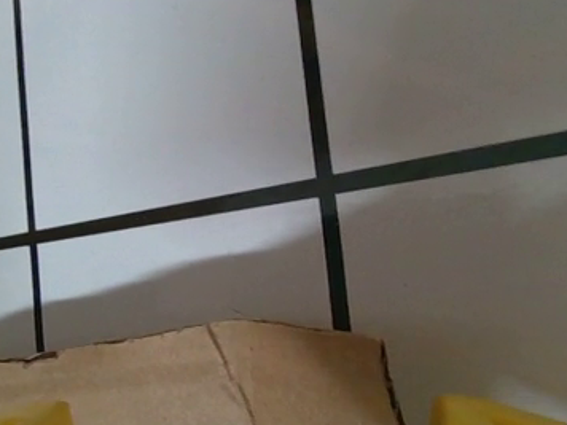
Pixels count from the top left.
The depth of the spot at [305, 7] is 13cm.
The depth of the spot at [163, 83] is 15cm.
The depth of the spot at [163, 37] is 15cm.
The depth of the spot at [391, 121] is 12cm.
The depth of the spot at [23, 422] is 8cm.
